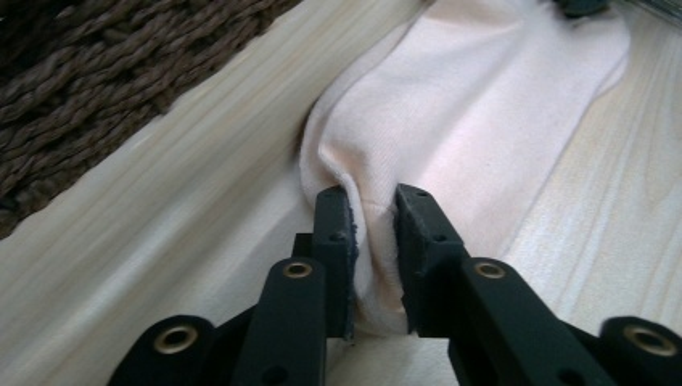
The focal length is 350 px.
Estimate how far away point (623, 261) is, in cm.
12.3
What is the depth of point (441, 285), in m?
0.075
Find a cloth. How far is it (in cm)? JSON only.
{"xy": [446, 116], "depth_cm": 11.7}
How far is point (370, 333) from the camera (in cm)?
9.3
